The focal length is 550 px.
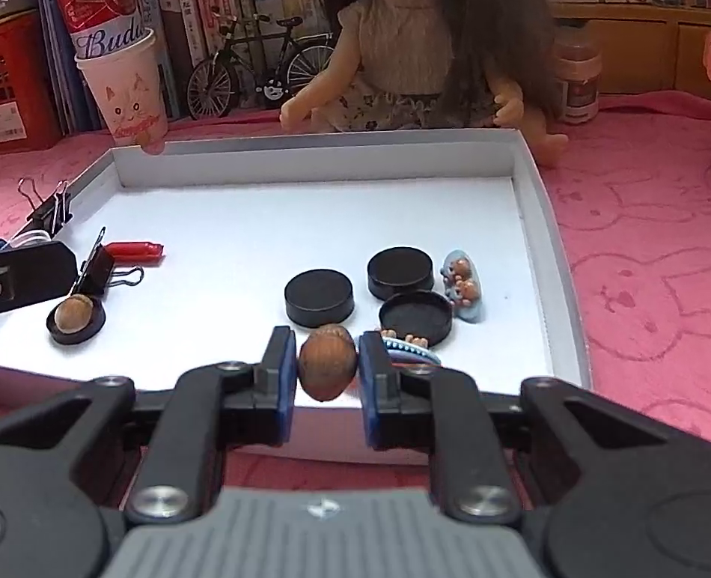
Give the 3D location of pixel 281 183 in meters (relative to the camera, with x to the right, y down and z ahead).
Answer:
(-0.052, -0.074, 0.383)

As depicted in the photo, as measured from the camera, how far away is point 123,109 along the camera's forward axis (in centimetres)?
45.1

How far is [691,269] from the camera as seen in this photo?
267mm

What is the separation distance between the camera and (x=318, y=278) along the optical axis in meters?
0.276

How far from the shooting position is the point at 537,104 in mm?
384

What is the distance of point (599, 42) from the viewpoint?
1.386 feet

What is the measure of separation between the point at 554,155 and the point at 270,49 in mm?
290

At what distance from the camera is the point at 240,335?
26.4 cm

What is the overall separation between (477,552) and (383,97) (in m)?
0.413

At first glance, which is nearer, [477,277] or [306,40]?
[477,277]

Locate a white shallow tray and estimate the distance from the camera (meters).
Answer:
[542,213], 0.272 meters

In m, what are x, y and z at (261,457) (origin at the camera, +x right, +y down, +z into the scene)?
(-0.035, 0.066, 0.208)

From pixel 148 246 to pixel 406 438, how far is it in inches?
10.22

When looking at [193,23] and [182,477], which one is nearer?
[182,477]

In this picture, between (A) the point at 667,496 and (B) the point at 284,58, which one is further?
(B) the point at 284,58

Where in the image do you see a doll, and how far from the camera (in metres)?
(408, 31), 0.378 metres

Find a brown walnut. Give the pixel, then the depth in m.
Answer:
[327,361], 0.132 m

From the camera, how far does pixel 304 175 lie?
378 mm

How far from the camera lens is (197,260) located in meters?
0.315

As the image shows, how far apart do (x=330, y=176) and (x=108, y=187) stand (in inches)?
6.69
